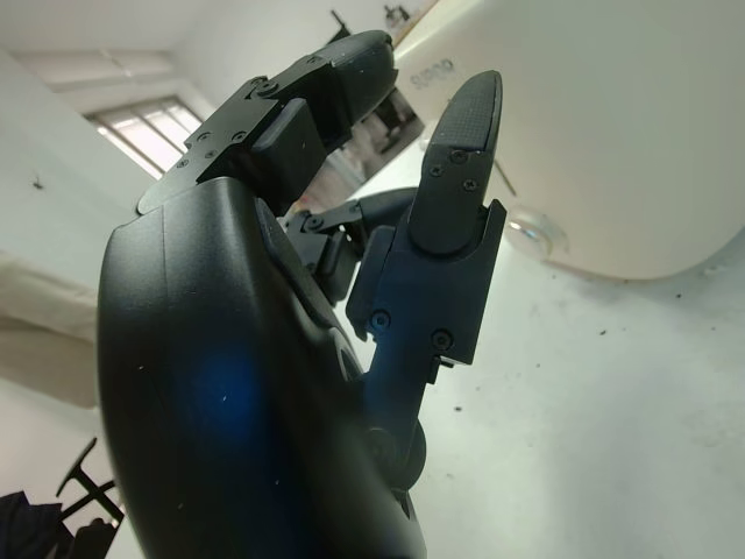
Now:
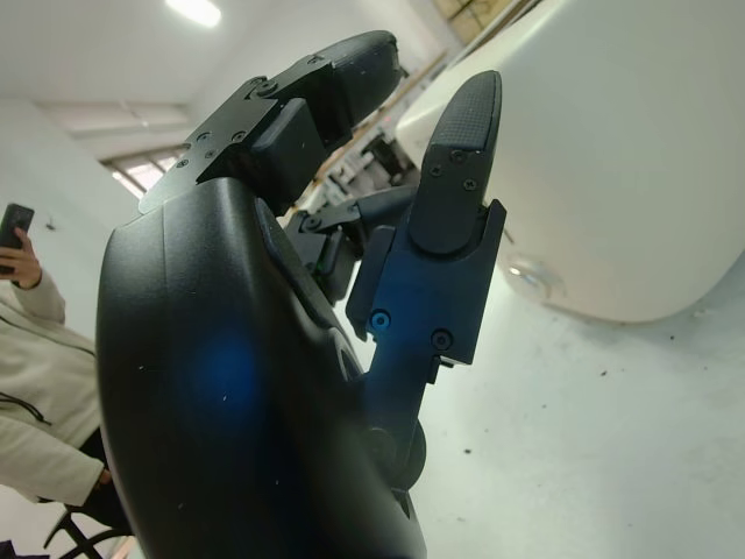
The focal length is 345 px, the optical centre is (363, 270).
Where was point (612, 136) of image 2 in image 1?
[635, 65]
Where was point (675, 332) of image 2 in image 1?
[683, 290]
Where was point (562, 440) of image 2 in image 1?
[556, 400]
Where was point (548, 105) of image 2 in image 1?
[563, 24]
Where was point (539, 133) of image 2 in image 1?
[551, 59]
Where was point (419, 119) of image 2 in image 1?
[416, 48]
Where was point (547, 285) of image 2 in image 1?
[549, 241]
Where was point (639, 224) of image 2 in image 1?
[656, 170]
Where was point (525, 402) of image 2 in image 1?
[519, 361]
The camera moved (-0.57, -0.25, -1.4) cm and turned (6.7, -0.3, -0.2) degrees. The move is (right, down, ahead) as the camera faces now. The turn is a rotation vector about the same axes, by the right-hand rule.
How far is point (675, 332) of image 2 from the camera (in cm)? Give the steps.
Match in image 1: (683, 290)
Lens distortion: small
With the camera's turn undone = (683, 290) rotated by (-6.7, 0.3, 0.2) degrees = (691, 332)
Shift in x = 691 - 675 = 16 px
Pixels from centre = 691 - 363 = 328 px
Depth = (focal length * move right - pixels from centre * move ahead) / shift = (345 * (-0.57) - 328 * (-1.4)) / 16 = (-196.65 - (-459.2)) / 16 = 262.55 / 16 = 16.4 cm
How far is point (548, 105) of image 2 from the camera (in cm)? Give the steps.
Match in image 1: (563, 24)
Lens distortion: small
With the camera's turn undone = (563, 24) rotated by (-6.7, 0.3, 0.2) degrees = (552, 80)
Shift in y = 80 - 105 = -25 px
Pixels from centre = 80 - 270 = -190 px
Depth = (focal length * move down - pixels from centre * move ahead) / shift = (345 * (-0.25) - (-190) * (-1.4)) / (-25) = (-86.25 - 266) / (-25) = -352.25 / (-25) = 14.1 cm
